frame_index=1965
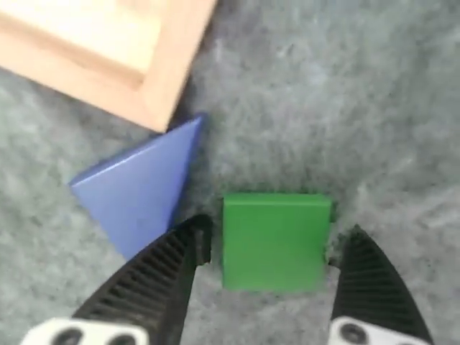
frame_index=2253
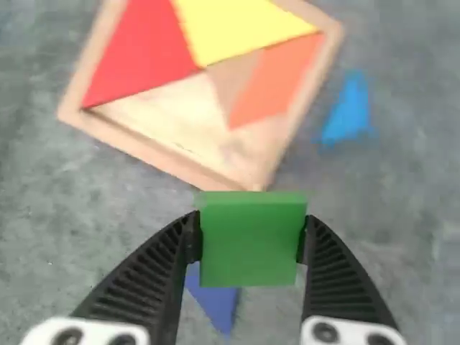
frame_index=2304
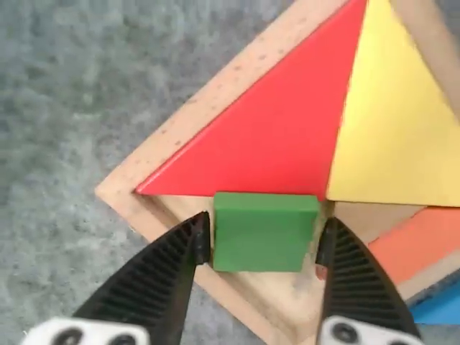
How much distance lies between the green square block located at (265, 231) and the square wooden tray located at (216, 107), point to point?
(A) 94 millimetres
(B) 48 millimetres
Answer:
(B)
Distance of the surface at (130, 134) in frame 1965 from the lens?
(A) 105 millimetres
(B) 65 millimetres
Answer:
(A)
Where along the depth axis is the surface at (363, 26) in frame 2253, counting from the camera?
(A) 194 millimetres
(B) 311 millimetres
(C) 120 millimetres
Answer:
(A)
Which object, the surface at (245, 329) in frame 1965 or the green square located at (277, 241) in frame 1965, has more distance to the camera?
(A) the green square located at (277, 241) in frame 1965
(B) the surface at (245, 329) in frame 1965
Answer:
(B)
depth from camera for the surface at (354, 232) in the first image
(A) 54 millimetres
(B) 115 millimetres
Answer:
(B)
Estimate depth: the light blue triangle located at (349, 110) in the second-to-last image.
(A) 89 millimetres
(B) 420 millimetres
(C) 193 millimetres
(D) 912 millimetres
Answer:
(C)
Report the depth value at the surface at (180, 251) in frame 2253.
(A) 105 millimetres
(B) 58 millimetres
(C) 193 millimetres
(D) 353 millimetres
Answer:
(A)
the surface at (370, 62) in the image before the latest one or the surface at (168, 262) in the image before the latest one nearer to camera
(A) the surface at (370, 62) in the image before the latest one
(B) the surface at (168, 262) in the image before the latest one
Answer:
(B)
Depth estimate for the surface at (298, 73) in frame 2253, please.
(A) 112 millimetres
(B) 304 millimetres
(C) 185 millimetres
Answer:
(C)
